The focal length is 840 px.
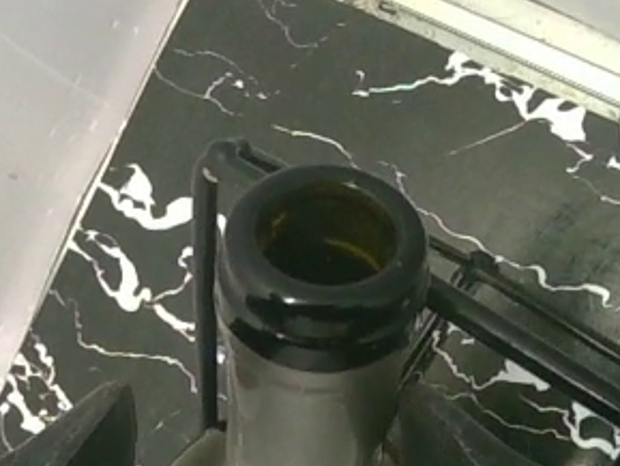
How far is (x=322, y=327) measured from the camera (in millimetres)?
103

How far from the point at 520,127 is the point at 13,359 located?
0.887 ft

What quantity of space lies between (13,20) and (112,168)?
9.0cm

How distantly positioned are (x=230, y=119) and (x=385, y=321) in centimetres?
29.3

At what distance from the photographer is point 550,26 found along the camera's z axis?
34.3cm

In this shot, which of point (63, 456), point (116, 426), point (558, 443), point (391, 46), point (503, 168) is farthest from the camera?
point (391, 46)

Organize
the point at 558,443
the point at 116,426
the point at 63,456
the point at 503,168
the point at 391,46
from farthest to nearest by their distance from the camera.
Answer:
the point at 391,46 → the point at 503,168 → the point at 558,443 → the point at 116,426 → the point at 63,456

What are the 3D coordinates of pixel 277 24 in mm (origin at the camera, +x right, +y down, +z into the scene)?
(-15, -92, 383)

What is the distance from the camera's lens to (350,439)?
124 millimetres

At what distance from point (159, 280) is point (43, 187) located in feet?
0.240

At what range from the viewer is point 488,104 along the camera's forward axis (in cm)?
34.1

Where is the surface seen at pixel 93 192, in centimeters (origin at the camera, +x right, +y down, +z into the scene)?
(-10.7, -2.0, 41.3)

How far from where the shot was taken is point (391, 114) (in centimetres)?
35.7

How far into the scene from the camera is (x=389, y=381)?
116mm

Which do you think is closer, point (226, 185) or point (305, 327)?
point (305, 327)

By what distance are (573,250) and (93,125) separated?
22.9 cm

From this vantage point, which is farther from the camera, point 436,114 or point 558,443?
point 436,114

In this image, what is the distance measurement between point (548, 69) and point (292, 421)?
10.02 inches

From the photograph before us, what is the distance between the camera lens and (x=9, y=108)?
363mm

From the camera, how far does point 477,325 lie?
12.6cm

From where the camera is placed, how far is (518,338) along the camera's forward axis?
0.124m

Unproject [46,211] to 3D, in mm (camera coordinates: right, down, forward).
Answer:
(-129, -10, 408)

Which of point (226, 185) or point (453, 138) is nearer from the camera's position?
point (226, 185)
